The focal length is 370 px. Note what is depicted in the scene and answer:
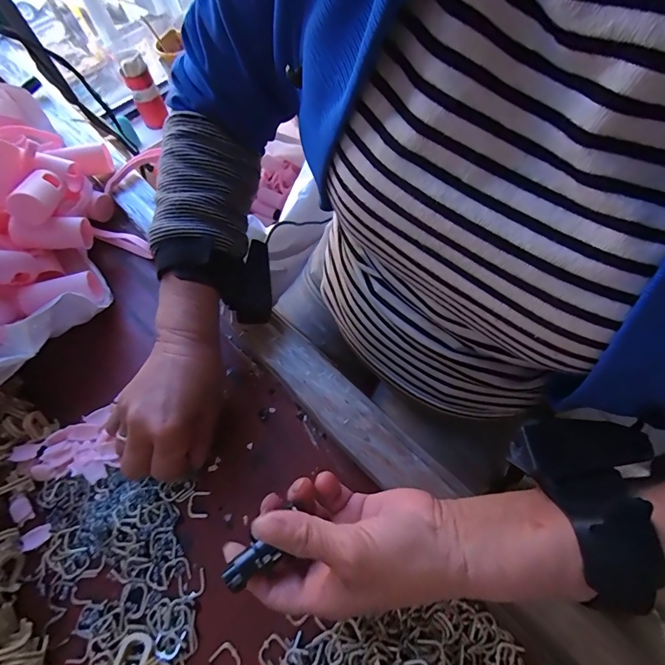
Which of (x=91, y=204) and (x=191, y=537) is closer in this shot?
(x=191, y=537)

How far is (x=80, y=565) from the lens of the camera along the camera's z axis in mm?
277

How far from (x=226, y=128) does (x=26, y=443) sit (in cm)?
30.6

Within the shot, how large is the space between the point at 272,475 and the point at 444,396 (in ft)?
0.546

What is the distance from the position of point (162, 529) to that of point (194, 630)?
0.229ft

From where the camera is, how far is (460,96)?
0.481 feet

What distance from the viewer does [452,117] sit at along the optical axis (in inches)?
5.97

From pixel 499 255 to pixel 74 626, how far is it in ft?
1.195

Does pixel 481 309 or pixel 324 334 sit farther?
pixel 324 334

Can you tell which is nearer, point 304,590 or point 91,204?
point 304,590

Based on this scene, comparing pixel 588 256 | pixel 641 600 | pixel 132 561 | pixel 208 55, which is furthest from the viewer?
pixel 132 561

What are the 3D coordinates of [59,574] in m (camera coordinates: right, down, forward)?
(-0.201, 0.179, 0.274)

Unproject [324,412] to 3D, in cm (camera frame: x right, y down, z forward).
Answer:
(-0.6, 6.6, 30.2)

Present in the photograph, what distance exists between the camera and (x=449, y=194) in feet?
0.548

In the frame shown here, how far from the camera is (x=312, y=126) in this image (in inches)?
8.27

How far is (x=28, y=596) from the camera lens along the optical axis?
27.0cm

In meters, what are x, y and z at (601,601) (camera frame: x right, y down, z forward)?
(0.129, 0.129, 0.178)

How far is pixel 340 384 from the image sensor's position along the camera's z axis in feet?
1.022

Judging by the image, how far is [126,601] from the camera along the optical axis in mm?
265

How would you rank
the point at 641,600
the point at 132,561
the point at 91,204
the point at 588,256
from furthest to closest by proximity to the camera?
the point at 91,204, the point at 132,561, the point at 641,600, the point at 588,256

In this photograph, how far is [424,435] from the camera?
0.373m

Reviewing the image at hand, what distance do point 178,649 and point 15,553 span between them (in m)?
0.145

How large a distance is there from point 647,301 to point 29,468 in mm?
418
